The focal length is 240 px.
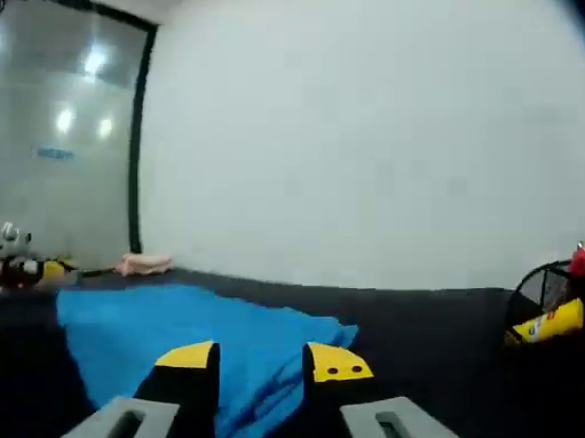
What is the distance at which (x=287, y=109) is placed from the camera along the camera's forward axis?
23.75 inches

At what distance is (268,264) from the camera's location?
65.0cm

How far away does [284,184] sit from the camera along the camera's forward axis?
0.616 m

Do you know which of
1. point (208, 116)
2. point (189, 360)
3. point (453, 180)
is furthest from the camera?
point (208, 116)

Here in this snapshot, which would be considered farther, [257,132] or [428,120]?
[257,132]

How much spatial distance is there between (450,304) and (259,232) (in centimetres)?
50.4

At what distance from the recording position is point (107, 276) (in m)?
0.634

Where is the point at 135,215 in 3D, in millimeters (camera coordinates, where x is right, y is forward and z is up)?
(-756, 999, 26)

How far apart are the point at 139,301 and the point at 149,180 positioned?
2.593 feet

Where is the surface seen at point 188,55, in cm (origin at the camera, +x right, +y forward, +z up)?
(-43.5, 82.7, 74.7)

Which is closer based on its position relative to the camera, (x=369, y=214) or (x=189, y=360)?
(x=189, y=360)

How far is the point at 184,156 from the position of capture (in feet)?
2.683

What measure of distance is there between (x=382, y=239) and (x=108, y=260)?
3.684 feet

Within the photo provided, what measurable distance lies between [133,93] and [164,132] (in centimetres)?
45.5

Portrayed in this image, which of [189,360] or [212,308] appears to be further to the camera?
[212,308]

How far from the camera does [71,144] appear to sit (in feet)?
2.310

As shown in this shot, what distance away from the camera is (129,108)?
3.210 feet

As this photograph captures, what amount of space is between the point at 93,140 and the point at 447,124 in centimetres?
132.7

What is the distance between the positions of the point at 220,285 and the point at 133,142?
935 millimetres

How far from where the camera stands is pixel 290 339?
9.73 inches

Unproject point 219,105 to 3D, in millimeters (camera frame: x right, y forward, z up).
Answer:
(-236, 727, 387)

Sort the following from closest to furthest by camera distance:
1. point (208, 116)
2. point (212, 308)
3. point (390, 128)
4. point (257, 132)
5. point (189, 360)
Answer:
point (189, 360), point (212, 308), point (390, 128), point (257, 132), point (208, 116)

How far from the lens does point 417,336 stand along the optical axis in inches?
10.09
